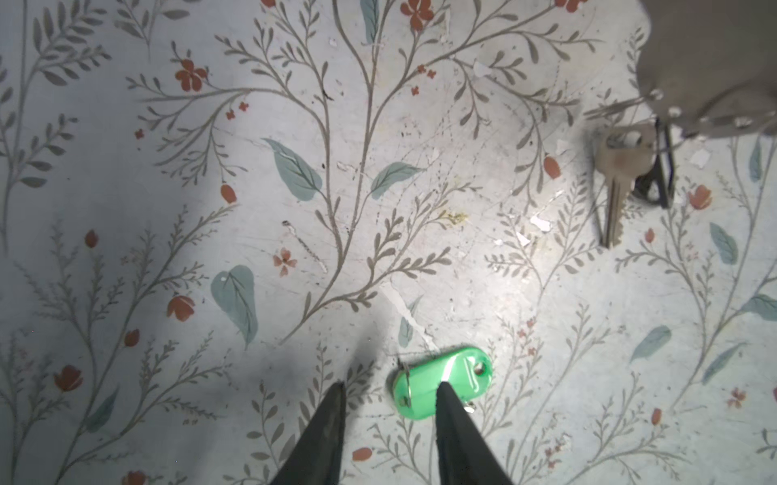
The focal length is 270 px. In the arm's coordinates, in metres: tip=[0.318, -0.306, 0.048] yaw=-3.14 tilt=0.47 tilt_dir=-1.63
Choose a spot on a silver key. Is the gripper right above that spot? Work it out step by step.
Silver key: at (616, 180)
Going straight down, the gripper lands at: (383, 358)
Offset right in the image ≈ 0.113 m
Offset up in the image ≈ 0.079 m
Image right, in the arm's axes = (cos(yaw), sin(yaw)) = (cos(-3.14), sin(-3.14)) = (-1.000, -0.002)
Image up, in the arm's axes = (-sin(yaw), cos(yaw)) = (0.002, -1.000)
Move = offset right × image right + offset up × image up = 0.113 × (-1.000, -0.002) + 0.079 × (0.002, -1.000) = (-0.113, -0.079) m
Target = tip + move = (0.318, -0.306) + (-0.113, -0.079) = (0.205, -0.385) m
Length of the move = √((-0.113)² + (-0.079)²) = 0.138 m
Lined up (within 0.02 m)? 0.138 ≥ 0.02, so no
